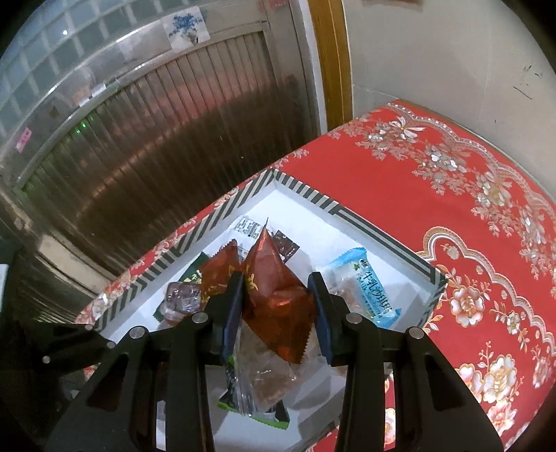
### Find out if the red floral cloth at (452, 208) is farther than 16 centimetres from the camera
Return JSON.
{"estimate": true}

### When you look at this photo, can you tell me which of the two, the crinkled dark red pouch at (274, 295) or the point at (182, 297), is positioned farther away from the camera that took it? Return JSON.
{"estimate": "point at (182, 297)"}

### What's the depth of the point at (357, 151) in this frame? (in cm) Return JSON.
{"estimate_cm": 29.7}

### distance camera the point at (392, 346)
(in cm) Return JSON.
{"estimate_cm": 6.4}

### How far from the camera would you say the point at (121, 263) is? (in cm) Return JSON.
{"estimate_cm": 45.0}

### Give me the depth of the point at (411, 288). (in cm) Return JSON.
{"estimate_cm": 16.7}

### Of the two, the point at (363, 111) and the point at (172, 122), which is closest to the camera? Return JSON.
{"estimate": "point at (172, 122)"}

